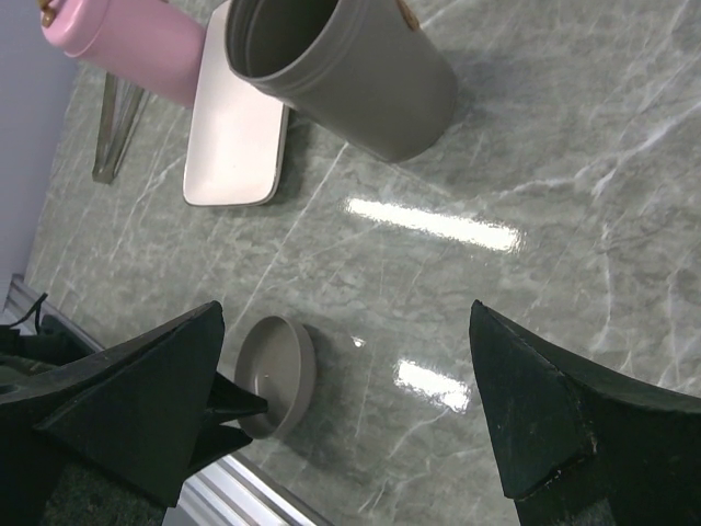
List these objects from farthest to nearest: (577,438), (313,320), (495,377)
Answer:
(313,320), (495,377), (577,438)

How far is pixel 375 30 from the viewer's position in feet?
0.844

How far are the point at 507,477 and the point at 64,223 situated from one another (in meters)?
0.860

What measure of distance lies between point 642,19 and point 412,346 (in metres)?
0.284

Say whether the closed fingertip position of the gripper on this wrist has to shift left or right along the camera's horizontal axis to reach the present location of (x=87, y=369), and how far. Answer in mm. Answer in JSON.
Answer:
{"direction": "left", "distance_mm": 51}

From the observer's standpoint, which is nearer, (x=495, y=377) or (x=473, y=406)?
(x=495, y=377)

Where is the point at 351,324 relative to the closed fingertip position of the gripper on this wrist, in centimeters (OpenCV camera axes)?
(-0.2, 3.9, 23.9)

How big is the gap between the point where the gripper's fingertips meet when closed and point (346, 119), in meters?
0.195

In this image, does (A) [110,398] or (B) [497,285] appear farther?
(B) [497,285]

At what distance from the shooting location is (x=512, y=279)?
1.032 ft

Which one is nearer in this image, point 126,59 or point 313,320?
point 313,320

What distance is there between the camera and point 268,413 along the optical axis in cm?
41.5

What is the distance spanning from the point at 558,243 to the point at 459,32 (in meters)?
0.201

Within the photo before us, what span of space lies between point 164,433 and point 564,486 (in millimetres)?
91

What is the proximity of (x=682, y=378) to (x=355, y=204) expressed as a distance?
0.902 feet

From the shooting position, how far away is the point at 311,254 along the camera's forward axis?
42.4cm

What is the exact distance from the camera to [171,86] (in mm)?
531

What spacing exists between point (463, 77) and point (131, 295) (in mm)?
513

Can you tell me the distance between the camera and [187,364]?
0.393 ft

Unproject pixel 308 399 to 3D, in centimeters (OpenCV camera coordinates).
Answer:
(-4.5, 12.3, 38.0)

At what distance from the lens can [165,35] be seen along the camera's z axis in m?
0.489

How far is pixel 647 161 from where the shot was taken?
10.88 inches

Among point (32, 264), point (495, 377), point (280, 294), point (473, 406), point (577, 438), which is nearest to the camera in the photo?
point (577, 438)

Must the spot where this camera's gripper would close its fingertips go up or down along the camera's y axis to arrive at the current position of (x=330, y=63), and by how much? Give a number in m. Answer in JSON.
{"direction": "up", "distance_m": 0.134}

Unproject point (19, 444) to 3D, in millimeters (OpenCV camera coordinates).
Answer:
(-49, 27, 62)

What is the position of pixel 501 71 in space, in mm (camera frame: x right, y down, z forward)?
(113, -150, 340)

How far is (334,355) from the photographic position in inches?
15.47
